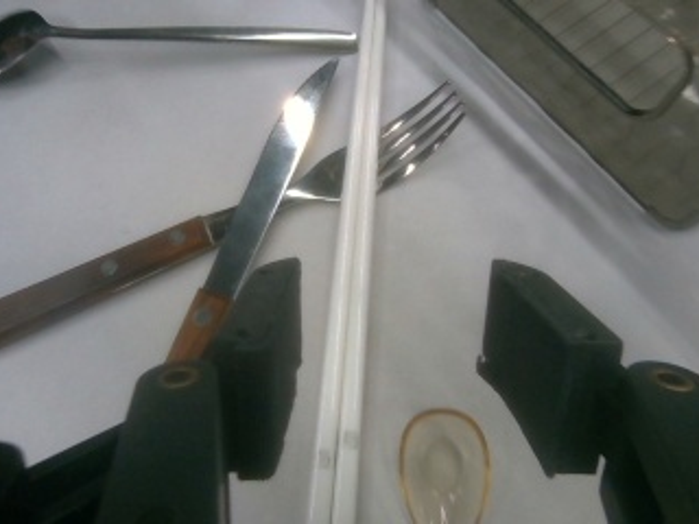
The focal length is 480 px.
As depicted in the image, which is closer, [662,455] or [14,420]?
[662,455]

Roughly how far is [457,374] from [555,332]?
91mm

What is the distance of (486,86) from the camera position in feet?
0.634

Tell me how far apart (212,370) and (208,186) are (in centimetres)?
13.4

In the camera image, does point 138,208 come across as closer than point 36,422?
No

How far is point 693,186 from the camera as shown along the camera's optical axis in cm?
14.6

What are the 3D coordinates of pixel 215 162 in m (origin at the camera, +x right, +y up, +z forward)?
(-0.055, 0.040, 0.193)

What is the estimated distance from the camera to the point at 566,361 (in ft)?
0.231

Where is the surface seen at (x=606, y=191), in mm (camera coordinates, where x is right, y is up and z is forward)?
(96, 26, 176)

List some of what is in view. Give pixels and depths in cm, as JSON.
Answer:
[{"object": "white plastic chopsticks", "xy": [352, 274], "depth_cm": 17.4}, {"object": "pale amber translucent spoon", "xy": [444, 463], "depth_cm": 15.2}, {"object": "brown wooden-handled steel knife", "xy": [254, 219], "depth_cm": 17.6}]

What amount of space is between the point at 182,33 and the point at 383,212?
0.119 meters

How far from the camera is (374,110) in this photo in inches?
7.54

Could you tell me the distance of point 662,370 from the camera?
0.068 metres

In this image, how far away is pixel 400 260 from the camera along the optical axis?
0.571 feet

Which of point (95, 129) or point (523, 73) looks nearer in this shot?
point (523, 73)

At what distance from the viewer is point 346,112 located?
19.6cm

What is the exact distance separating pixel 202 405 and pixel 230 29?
190mm

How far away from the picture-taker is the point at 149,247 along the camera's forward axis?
0.173 m
